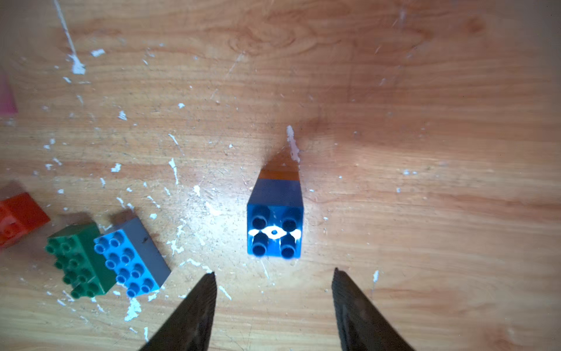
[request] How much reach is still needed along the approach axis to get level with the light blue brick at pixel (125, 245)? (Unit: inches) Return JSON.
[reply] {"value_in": 2.4}
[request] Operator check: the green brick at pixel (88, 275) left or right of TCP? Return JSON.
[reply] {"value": "left"}
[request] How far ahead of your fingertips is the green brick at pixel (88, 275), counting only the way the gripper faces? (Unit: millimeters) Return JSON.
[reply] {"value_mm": 58}
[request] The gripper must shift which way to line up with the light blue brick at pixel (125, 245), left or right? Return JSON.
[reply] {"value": "left"}
